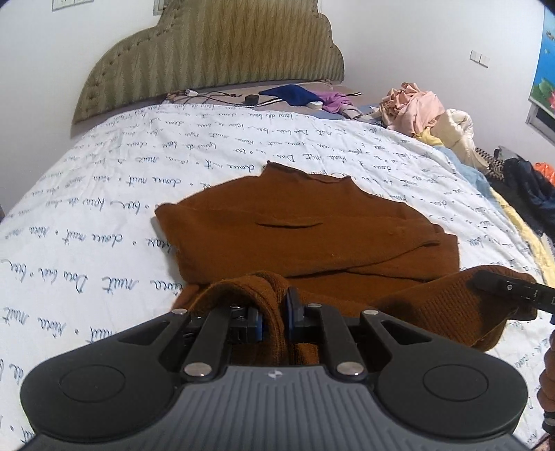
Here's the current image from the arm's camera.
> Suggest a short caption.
A robot gripper folding a brown top on a bed.
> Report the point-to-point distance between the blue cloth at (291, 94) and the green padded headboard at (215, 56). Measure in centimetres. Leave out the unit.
43.2
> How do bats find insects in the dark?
Many bats make high-pitched calls and listen for the echoes.
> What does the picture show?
A brown long-sleeved garment is partly folded on a bed with a white patterned cover, with a black gripper in front and piles of clothes around the edges.
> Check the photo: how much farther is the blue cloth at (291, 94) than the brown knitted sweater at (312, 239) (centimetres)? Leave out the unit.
73.7
